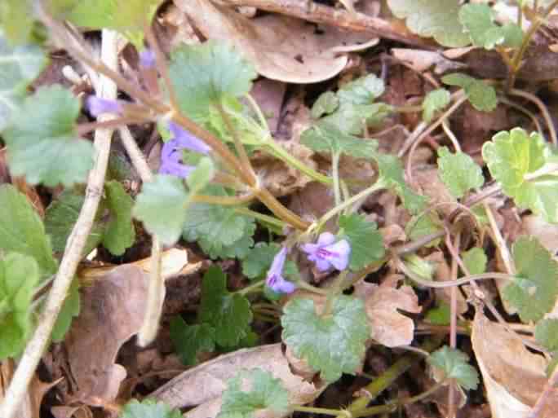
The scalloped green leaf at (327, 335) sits 30.9 centimetres from the camera.
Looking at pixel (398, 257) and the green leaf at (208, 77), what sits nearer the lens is the green leaf at (208, 77).
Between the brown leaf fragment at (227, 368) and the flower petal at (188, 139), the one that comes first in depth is the flower petal.
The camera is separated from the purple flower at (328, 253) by 30.6 centimetres.
